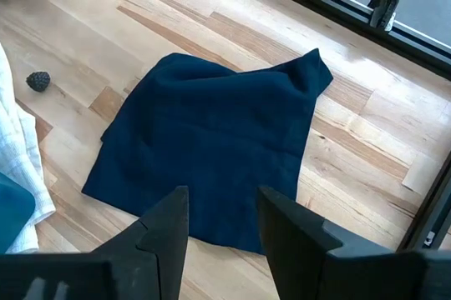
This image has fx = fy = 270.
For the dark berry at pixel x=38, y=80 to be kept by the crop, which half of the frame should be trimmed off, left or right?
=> right
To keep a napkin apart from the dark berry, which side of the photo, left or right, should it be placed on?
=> right
